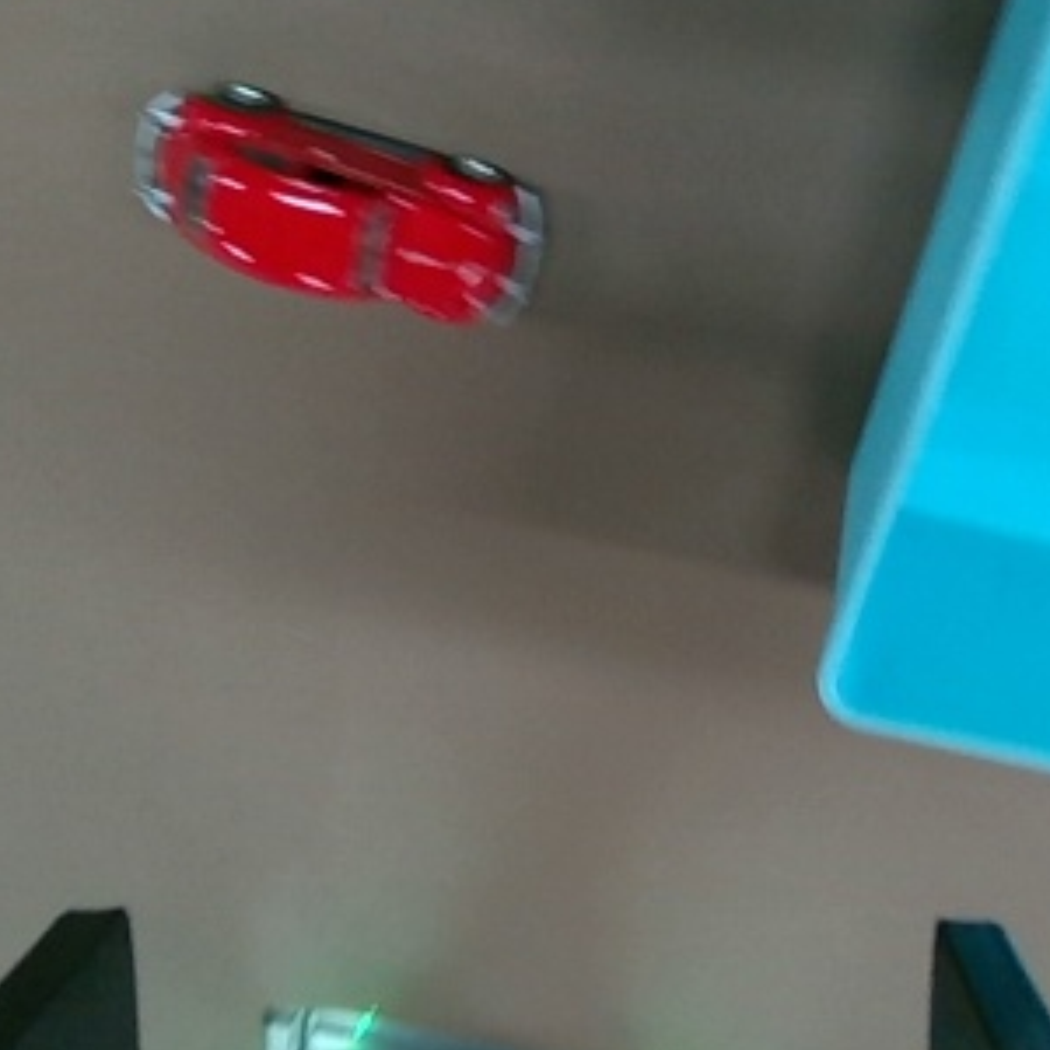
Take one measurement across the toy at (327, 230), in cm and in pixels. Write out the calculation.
Actual size ~ 5.1 cm
Endpoints: (306, 295), (359, 132)
Size in pixels = sqrt((359 - 306)**2 + (295 - 132)**2) = 171 px
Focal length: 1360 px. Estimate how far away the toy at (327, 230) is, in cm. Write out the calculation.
Depth = focal length * actual size / size in pixels = 1360 * 5.1 / 171 = 40.6 cm
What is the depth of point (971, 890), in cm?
52.4
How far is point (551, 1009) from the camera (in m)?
0.586
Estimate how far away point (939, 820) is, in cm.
50.7
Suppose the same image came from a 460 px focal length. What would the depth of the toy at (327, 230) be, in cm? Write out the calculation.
Depth = focal length * actual size / size in pixels = 460 * 5.1 / 171 = 13.7 cm
